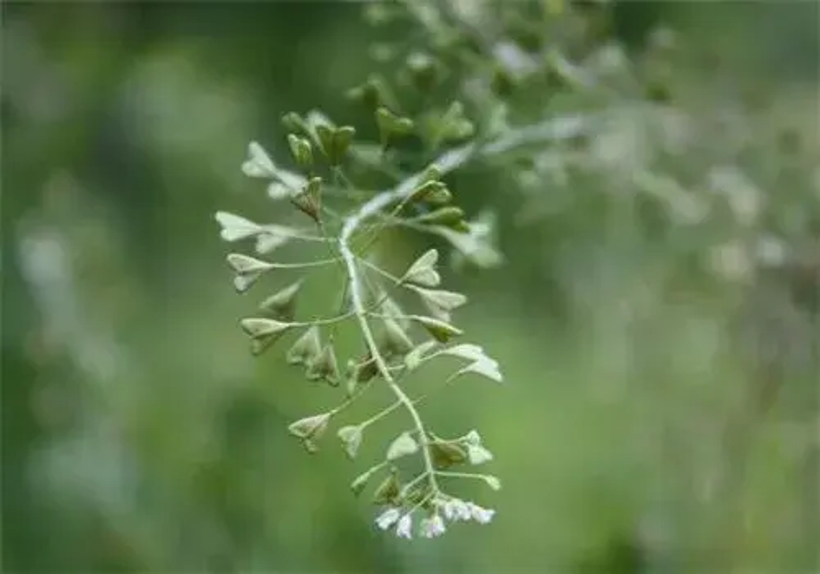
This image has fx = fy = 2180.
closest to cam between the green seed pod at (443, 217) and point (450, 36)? the green seed pod at (443, 217)
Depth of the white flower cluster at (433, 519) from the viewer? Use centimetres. approx. 27.5 cm
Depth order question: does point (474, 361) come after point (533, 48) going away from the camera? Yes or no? no
